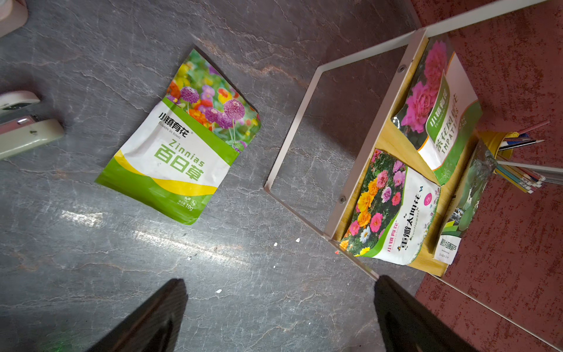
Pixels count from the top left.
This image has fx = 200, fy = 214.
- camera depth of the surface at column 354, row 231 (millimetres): 188
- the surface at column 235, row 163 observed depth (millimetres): 291
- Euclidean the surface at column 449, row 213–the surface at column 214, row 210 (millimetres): 329
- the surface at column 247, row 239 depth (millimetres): 329
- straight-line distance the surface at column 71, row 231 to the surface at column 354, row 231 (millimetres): 307
